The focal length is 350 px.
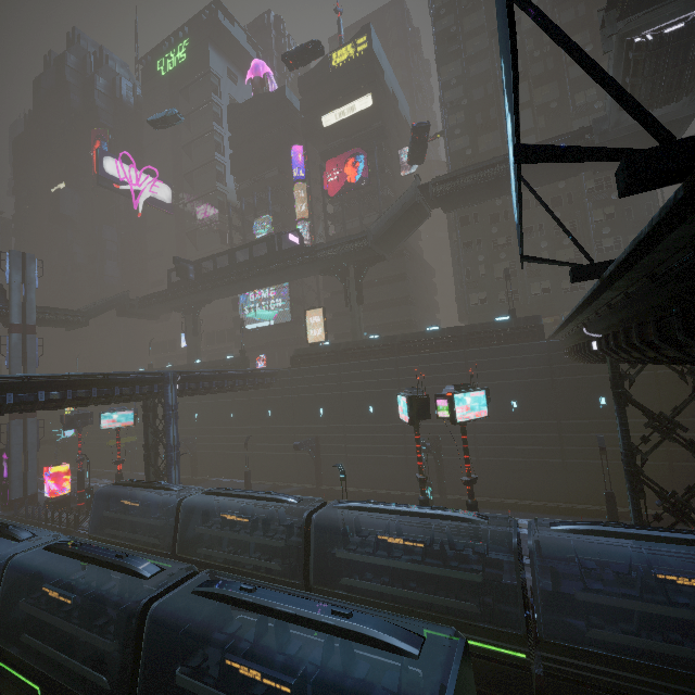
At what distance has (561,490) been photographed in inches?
1007

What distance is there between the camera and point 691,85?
20.8 meters

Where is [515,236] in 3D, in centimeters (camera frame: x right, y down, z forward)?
(1826, -1211, 3781)

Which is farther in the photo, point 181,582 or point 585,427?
point 585,427

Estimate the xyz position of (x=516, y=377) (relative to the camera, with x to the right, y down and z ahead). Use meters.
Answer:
(13.14, 2.32, 27.05)

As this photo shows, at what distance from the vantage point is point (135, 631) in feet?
30.7

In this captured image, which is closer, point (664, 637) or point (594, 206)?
point (664, 637)

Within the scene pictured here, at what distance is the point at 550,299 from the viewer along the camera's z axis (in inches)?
1369

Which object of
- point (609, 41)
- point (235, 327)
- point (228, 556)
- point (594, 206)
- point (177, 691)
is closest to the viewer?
point (177, 691)

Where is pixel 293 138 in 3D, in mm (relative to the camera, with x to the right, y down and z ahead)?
(-8165, -31751, 52781)

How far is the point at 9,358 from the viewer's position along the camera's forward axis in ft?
119

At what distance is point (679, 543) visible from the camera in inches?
394

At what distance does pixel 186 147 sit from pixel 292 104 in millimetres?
28881

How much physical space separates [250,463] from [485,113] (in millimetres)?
47919

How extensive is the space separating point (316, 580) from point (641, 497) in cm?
1363

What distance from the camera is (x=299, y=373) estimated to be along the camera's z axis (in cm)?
3634

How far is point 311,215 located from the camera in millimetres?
49875

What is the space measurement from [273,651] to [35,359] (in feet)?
143

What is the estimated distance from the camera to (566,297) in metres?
35.4

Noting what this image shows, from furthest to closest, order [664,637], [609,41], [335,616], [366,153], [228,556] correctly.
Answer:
[366,153] → [609,41] → [228,556] → [664,637] → [335,616]

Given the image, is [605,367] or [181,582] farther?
[605,367]

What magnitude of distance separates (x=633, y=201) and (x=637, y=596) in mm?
36721

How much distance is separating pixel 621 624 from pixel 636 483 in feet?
15.7
